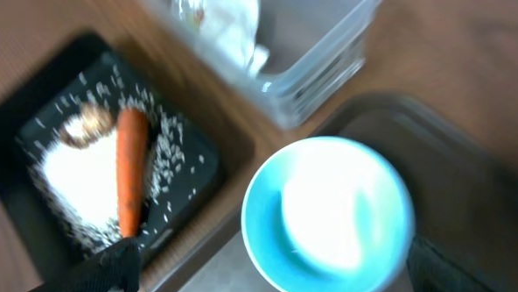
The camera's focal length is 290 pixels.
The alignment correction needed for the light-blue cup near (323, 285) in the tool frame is 36 millimetres right and 105 millimetres down.
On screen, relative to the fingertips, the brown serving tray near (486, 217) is higher.
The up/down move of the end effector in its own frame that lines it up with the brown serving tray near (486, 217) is 69 millimetres down.
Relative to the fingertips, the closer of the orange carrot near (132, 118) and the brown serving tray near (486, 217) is the brown serving tray.
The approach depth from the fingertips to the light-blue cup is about 82 millimetres.
